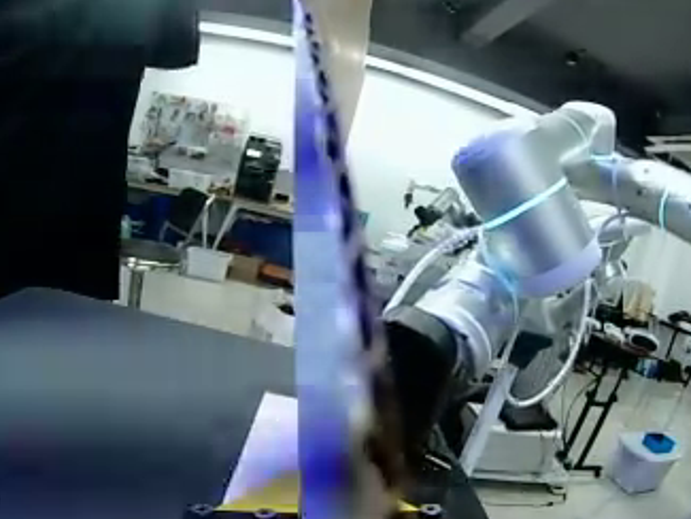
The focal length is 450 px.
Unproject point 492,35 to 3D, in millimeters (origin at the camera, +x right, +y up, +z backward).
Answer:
(1438, 2208, -3837)

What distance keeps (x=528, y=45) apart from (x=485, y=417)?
4.375 metres

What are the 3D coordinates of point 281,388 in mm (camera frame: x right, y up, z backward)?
(-80, -161, -544)

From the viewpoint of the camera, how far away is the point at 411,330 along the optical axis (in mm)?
308

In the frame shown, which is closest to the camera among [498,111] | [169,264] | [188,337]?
[188,337]

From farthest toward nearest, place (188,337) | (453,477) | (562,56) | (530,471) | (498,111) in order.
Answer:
1. (498,111)
2. (562,56)
3. (530,471)
4. (188,337)
5. (453,477)

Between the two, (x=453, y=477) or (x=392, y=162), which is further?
(x=392, y=162)

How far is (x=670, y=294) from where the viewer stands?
16.772 feet

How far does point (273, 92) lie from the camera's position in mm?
4643

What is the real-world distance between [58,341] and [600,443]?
3015mm

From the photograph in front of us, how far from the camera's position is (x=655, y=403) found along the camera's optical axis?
3714mm

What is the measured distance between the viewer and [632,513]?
1.637m

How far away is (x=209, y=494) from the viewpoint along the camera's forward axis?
313 mm

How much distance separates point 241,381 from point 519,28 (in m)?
4.766

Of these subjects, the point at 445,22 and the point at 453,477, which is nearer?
the point at 453,477

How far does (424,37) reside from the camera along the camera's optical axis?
431.4 centimetres

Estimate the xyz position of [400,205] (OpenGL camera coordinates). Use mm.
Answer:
(596, 590, -4812)

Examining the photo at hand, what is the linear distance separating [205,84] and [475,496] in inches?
197.04

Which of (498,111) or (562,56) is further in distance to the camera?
(498,111)

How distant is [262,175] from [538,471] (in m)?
3.519

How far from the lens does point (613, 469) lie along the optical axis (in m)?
1.960

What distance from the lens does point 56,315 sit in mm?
559

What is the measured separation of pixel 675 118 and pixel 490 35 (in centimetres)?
260.6
